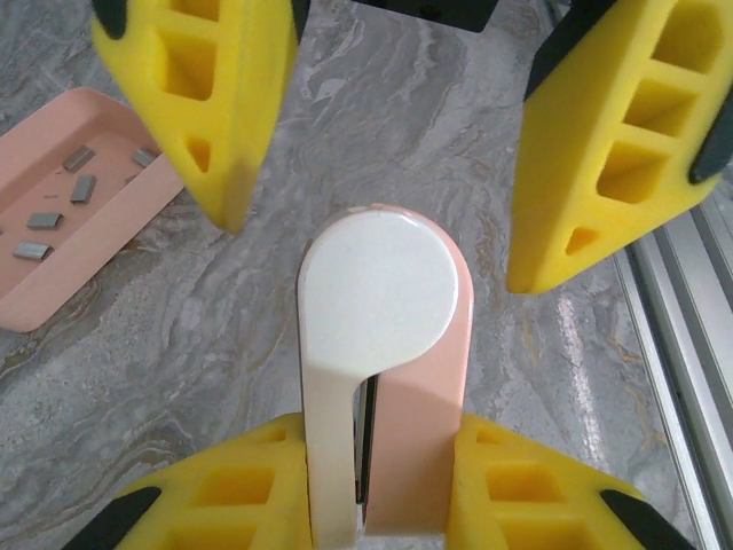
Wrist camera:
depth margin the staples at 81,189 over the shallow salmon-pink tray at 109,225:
2 in.
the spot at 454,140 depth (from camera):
14 in.
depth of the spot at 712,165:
3 in.
